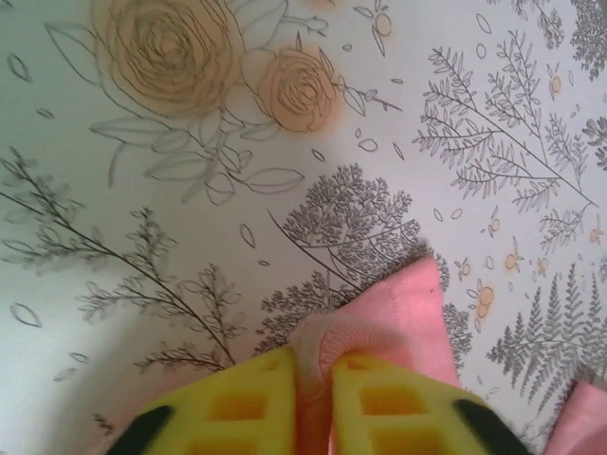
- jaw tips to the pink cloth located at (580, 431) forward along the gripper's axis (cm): 10.8
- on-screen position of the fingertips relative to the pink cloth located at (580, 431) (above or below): above
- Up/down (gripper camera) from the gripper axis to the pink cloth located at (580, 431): down
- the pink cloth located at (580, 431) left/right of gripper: right
